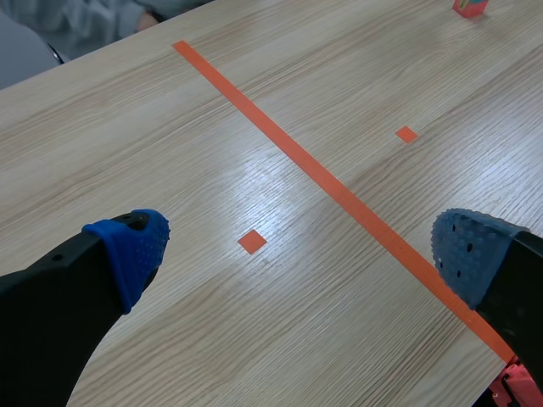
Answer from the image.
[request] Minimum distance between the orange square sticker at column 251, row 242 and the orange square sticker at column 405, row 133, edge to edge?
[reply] 19.8cm.
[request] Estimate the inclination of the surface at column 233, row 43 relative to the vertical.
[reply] 90°.
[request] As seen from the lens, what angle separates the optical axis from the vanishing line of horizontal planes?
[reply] 58°.
